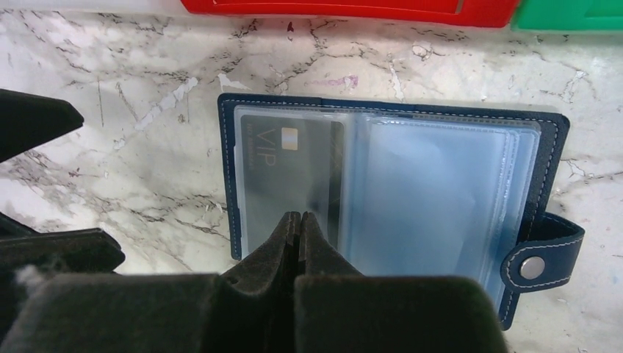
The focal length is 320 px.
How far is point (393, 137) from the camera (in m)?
0.145
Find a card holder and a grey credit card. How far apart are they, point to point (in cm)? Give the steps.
Card holder: at (447, 170), depth ≈ 14.0 cm
Grey credit card: at (292, 147), depth ≈ 16.4 cm
Gap in the image plane ≈ 7.1 cm
Depth gap = 16.4 - 14.0 = 2.4 cm
Total distance = √(gap in the image plane² + depth gap²) = √(7.1² + 2.4²) = 7.5 cm
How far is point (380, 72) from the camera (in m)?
0.144
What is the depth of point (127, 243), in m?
0.240
